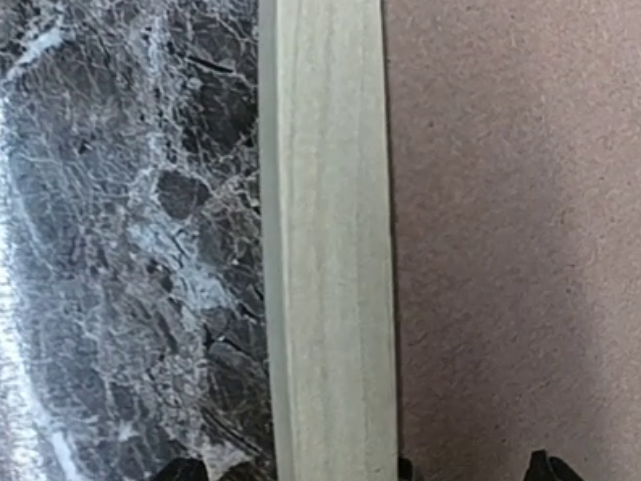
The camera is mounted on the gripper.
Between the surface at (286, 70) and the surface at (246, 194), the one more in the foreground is the surface at (286, 70).
